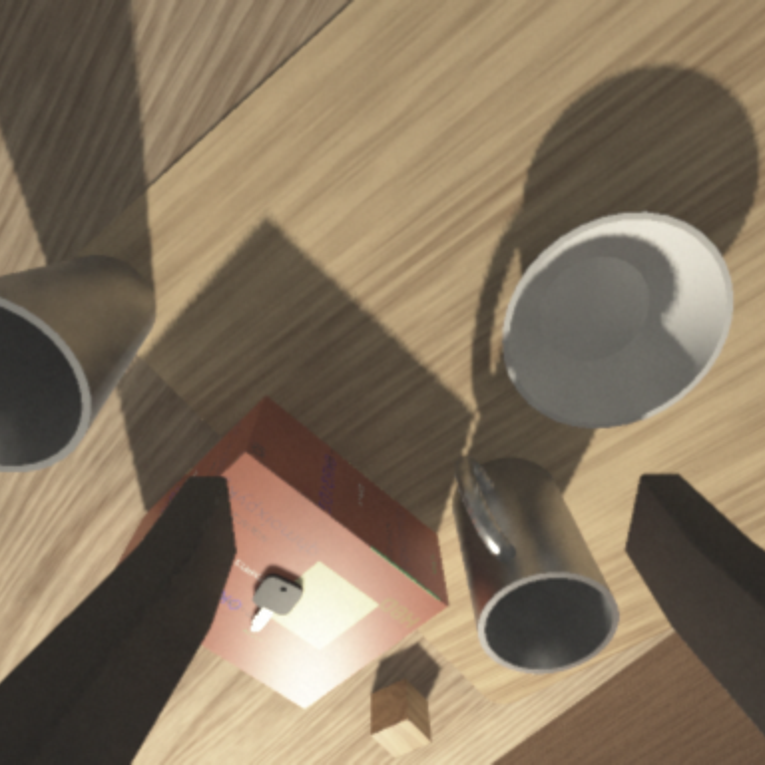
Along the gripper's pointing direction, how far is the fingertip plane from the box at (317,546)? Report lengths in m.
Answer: Roughly 0.14 metres.
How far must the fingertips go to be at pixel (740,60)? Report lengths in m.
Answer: The gap is 0.27 metres.
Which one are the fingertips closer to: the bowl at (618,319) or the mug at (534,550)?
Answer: The mug.
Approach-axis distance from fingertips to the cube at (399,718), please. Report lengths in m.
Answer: 0.18 metres in the pointing direction.
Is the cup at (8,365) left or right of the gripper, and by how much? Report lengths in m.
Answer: 0.18 metres left, approximately.
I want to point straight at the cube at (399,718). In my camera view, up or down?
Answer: Needs to go down.
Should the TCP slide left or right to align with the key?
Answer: For the key, it's left.
